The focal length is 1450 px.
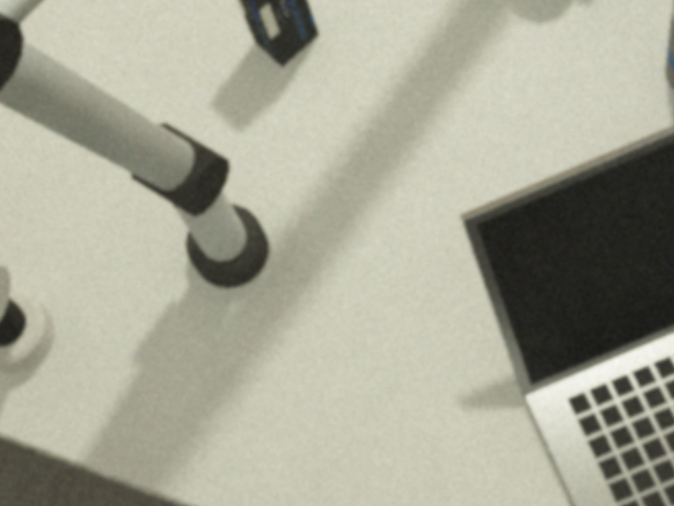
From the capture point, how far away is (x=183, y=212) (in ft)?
3.826

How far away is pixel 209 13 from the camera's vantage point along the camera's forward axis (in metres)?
1.399

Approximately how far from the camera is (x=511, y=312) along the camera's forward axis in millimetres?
1149

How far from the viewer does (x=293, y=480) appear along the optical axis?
1.226 m

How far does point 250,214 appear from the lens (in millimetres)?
1281

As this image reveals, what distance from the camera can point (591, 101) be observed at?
1.305 meters

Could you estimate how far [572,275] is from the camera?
1.141m

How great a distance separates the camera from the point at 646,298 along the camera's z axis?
117.5 cm
